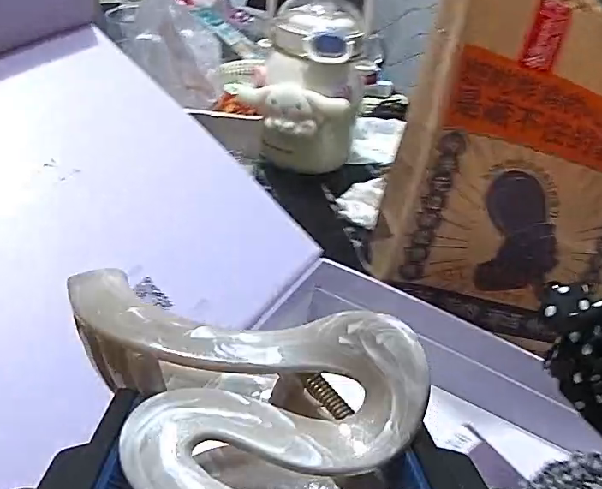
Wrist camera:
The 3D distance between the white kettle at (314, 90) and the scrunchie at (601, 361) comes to 35.1 cm.
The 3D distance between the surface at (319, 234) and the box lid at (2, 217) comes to 26.2 cm.
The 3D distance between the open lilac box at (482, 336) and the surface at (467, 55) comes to 15.4 cm.
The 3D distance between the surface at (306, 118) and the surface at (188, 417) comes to 37.0 cm.
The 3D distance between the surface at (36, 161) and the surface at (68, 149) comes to 2.0 cm.
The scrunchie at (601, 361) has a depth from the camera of 12.8 cm.
